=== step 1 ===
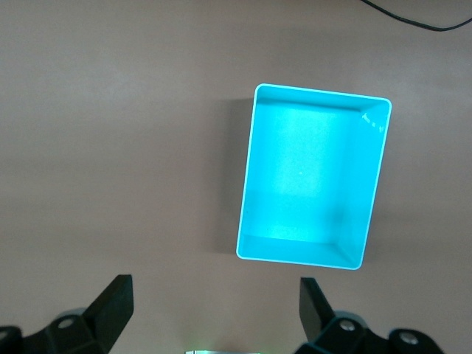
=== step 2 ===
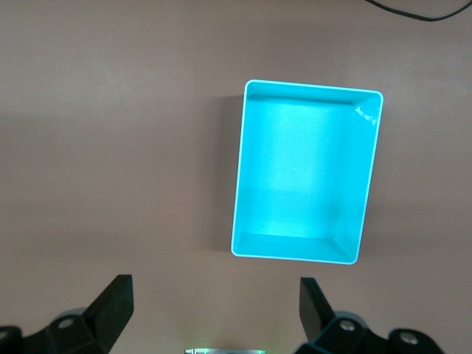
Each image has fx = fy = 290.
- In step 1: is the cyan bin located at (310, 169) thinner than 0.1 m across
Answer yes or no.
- No.
